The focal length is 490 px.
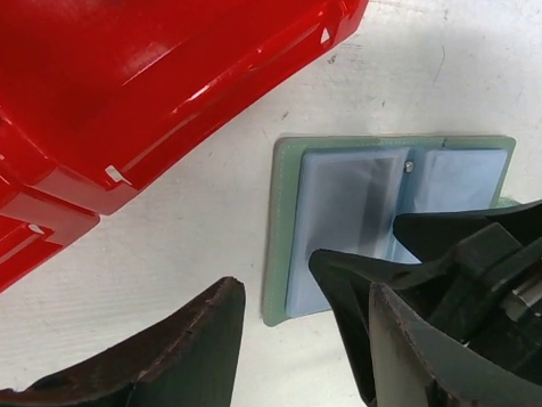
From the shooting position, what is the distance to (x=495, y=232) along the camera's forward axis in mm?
146

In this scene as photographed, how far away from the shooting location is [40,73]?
0.183 m

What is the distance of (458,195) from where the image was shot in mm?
285

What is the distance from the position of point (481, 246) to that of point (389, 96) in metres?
0.128

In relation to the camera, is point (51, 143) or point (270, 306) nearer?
point (51, 143)

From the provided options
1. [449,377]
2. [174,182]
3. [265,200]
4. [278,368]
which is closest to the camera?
[449,377]

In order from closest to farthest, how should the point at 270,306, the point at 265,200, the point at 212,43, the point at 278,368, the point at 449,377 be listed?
the point at 449,377
the point at 212,43
the point at 265,200
the point at 270,306
the point at 278,368

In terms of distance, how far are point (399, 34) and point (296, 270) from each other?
0.424 ft

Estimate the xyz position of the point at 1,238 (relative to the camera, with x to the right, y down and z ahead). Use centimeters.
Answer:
(-8.3, 1.1, 16.1)

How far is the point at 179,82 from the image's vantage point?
0.174 m

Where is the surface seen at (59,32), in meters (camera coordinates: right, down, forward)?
(-0.072, -0.058, 0.180)

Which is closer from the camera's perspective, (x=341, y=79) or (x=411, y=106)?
(x=341, y=79)

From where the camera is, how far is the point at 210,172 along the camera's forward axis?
0.748 ft

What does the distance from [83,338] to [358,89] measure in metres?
0.176

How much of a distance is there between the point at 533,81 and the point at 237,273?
0.209 metres

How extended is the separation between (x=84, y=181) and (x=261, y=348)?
17.2 centimetres

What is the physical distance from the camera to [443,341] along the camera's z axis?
9.2 centimetres

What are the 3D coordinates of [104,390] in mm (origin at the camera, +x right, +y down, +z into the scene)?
(-23, 26, 70)

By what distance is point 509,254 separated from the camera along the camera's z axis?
0.462 ft

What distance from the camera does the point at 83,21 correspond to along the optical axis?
182mm

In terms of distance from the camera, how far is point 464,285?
142 mm

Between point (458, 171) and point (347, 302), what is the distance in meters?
0.111
